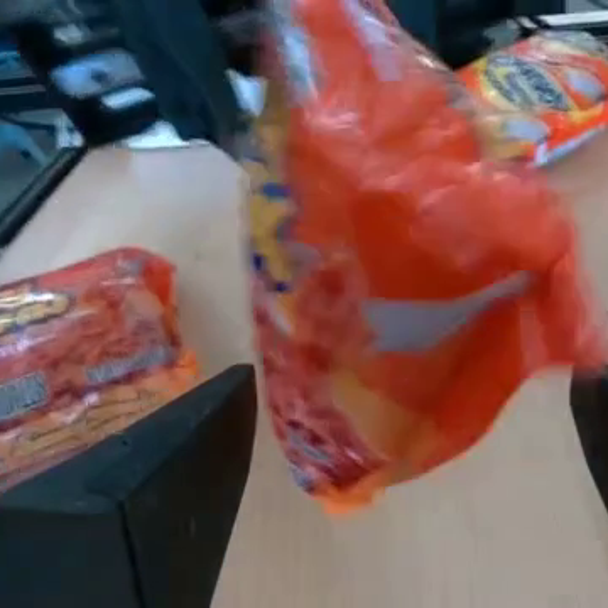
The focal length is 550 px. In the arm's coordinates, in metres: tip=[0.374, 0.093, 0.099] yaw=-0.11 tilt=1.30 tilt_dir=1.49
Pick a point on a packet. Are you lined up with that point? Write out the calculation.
Packet: pixel (392, 254)
Going straight down, the gripper lands at: (407, 398)
Offset right in the image ≈ 0.000 m
Offset up in the image ≈ 0.002 m
Image right, in the arm's axes = (cos(yaw), sin(yaw)) = (cos(-0.11), sin(-0.11)) = (0.994, -0.110)
Image up, in the arm's axes = (-sin(yaw), cos(yaw)) = (0.110, 0.994)
Move = offset right × image right + offset up × image up = 0.000 × (0.994, -0.110) + 0.002 × (0.110, 0.994) = (0.000, 0.002) m
New position = tip + move = (0.374, 0.093) + (0.000, 0.002) = (0.374, 0.095) m
Length of the move = √(0.000² + 0.002²) = 0.002 m
Lined up (within 0.02 m)? 0.002 < 0.02, so yes
